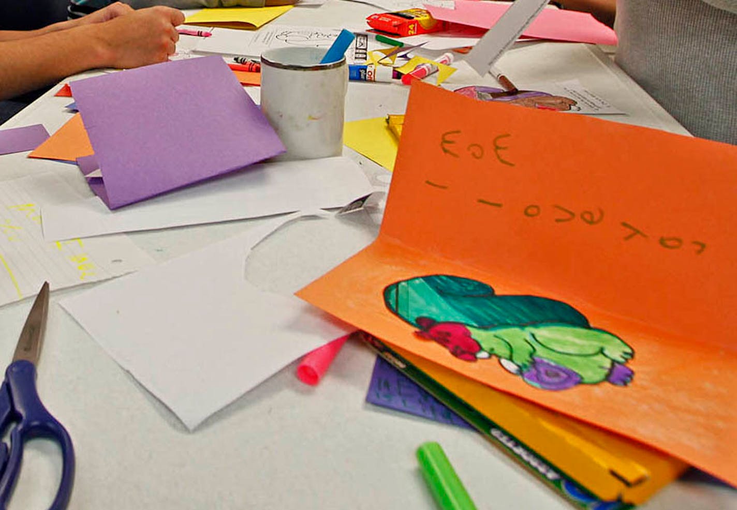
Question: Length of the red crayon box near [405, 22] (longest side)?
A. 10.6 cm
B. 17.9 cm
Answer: A

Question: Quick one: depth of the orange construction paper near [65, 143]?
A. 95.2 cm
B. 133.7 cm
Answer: A

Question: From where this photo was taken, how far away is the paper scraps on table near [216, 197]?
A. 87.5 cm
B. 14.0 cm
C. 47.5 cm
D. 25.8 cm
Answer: A

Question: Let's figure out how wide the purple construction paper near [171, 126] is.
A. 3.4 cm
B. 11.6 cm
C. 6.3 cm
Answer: B

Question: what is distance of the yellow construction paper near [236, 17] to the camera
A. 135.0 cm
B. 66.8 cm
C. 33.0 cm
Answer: A

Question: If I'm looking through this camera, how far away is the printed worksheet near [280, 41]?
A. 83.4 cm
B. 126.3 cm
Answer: B

